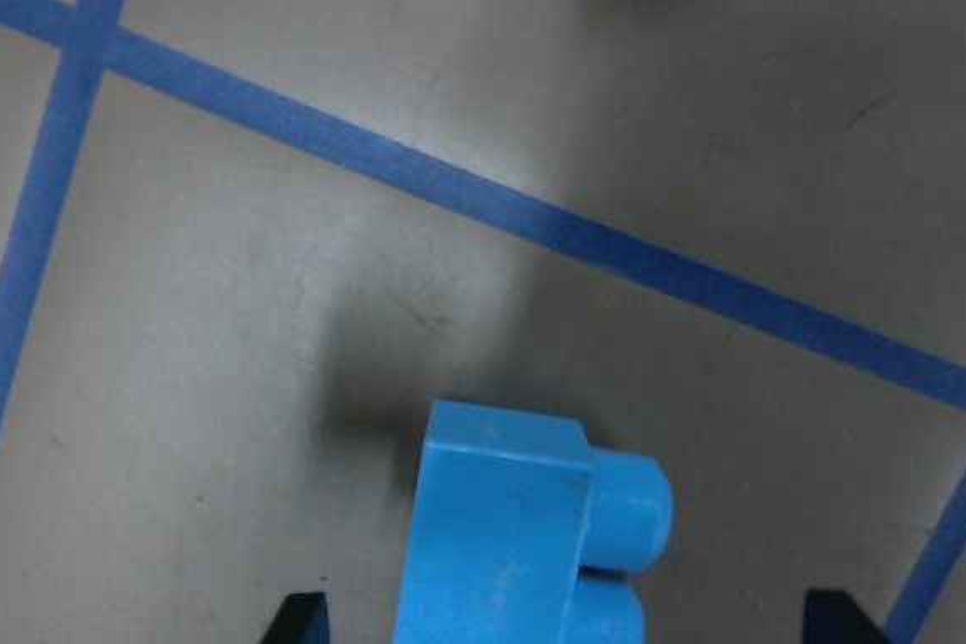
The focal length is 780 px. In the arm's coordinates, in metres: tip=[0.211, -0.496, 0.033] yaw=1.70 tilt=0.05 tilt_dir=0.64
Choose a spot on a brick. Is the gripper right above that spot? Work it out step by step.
Brick: pixel (507, 574)
Spot straight below the gripper: (567, 580)
Offset right in the picture ≈ -0.014 m
Offset up in the picture ≈ 0.003 m
Picture right, in the arm's axes = (cos(yaw), sin(yaw)) = (cos(1.70), sin(1.70)) = (-0.129, 0.992)
Picture up, in the arm's axes = (-sin(yaw), cos(yaw)) = (-0.992, -0.129)
Move = offset right × picture right + offset up × picture up = -0.014 × (-0.129, 0.992) + 0.003 × (-0.992, -0.129) = (-0.001, -0.014) m
Goal = tip + move = (0.211, -0.496) + (-0.001, -0.014) = (0.210, -0.510) m
Length of the move = √((-0.001)² + (-0.014)²) = 0.014 m
Lined up (within 0.02 m)? 0.014 < 0.02, so yes
